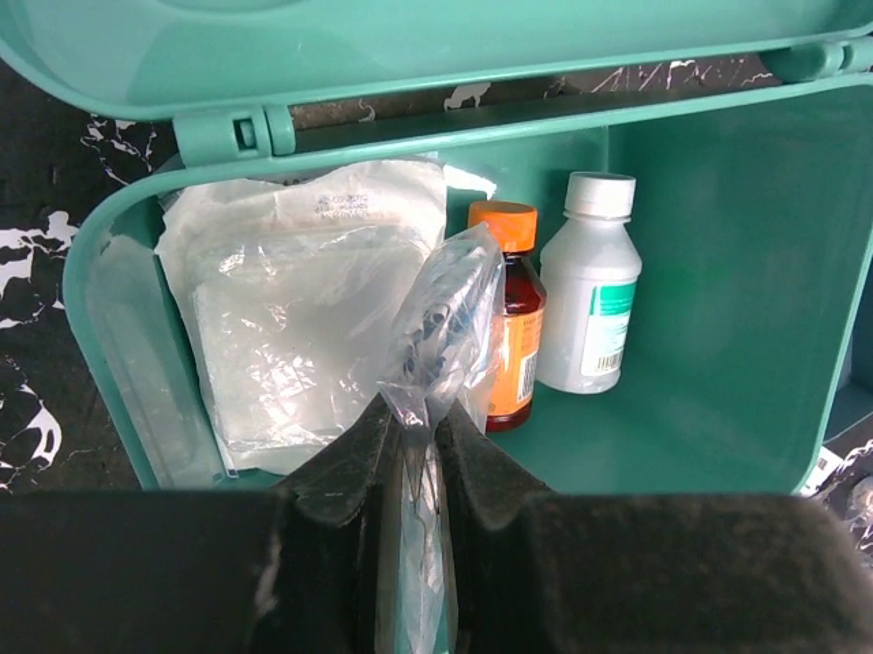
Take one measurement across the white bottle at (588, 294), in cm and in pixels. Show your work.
Physical span ≈ 10.0 cm
Endpoints: (585, 393), (593, 174)
Span in the image = √((593 - 585)² + (393 - 174)²) = 219 px
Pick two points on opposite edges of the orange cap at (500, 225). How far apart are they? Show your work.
Physical span ≈ 2.7 cm
Endpoints: (468, 224), (534, 228)
Span in the image = √((534 - 468)² + (228 - 224)²) = 66 px
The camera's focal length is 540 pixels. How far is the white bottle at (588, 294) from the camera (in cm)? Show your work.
Distance from the camera = focal length × physical span / span in the image = 540 × 10.0 / 219 = 24.7 cm
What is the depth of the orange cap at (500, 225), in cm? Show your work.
Distance from the camera = focal length × physical span / span in the image = 540 × 2.7 / 66 = 22.1 cm
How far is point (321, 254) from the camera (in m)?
0.169
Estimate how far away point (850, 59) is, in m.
0.130
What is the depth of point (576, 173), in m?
0.236
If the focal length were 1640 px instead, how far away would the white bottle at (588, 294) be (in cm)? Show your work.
Distance from the camera = focal length × physical span / span in the image = 1640 × 10.0 / 219 = 74.9 cm
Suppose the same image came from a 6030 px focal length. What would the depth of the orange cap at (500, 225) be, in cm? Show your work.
Distance from the camera = focal length × physical span / span in the image = 6030 × 2.7 / 66 = 246.7 cm
